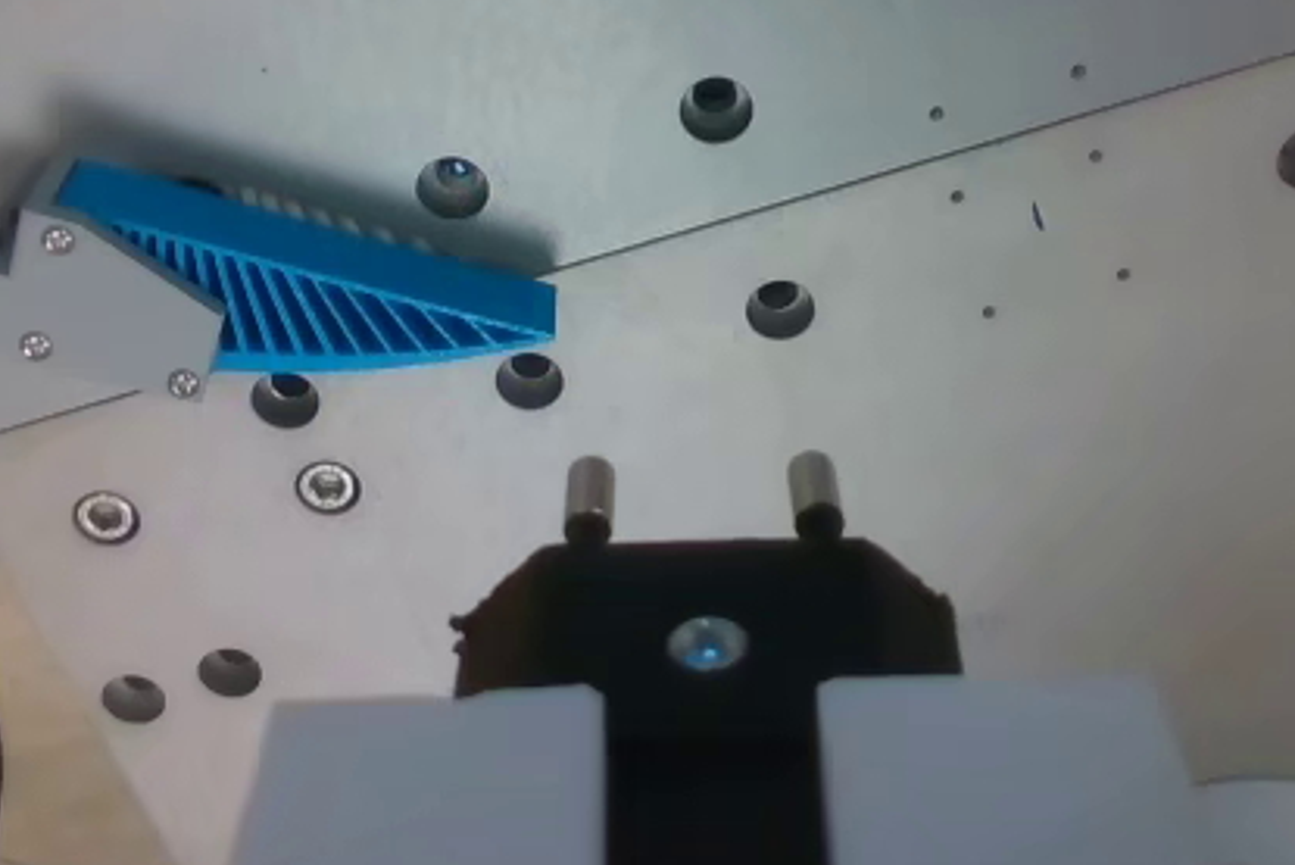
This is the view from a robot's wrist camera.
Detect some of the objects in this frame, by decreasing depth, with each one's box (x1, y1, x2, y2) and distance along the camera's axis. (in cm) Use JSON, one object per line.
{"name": "metal bolt", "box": [72, 490, 140, 546], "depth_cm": 53.1}
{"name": "metal bolt", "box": [296, 462, 362, 515], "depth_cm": 52.6}

